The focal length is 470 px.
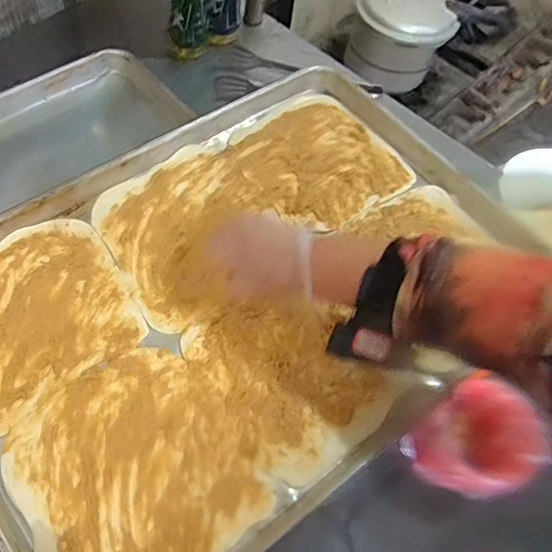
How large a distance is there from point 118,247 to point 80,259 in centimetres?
4.1

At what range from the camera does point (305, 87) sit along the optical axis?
26.17 inches

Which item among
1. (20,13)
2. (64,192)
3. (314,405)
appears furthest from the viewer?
(20,13)

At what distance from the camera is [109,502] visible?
358 millimetres

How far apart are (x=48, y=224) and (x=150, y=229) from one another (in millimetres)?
109

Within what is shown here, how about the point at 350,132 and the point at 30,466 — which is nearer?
the point at 30,466

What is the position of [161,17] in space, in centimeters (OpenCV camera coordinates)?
(-23.7, -50.7, 98.7)

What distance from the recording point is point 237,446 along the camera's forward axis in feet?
1.337

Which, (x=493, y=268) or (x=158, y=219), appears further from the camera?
(x=158, y=219)

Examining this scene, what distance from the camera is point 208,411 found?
418 millimetres

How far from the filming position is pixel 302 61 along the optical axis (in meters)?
0.982

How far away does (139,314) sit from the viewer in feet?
1.487

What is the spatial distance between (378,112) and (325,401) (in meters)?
0.402

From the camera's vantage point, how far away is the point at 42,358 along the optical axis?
40.6 cm

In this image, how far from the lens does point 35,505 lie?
0.341 meters

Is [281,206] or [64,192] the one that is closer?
[64,192]

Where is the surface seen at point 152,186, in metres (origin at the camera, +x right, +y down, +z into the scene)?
(-0.145, -0.100, 0.541)

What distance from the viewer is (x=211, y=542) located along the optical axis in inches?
14.22

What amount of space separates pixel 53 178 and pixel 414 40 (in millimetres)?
1201

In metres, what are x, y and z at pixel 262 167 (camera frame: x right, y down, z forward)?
(-0.021, -0.127, 0.592)

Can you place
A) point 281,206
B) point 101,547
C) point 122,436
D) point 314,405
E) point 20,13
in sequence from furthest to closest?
point 20,13 → point 281,206 → point 314,405 → point 122,436 → point 101,547

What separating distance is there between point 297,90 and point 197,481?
20.00 inches

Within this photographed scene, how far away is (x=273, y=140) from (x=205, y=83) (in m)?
0.310
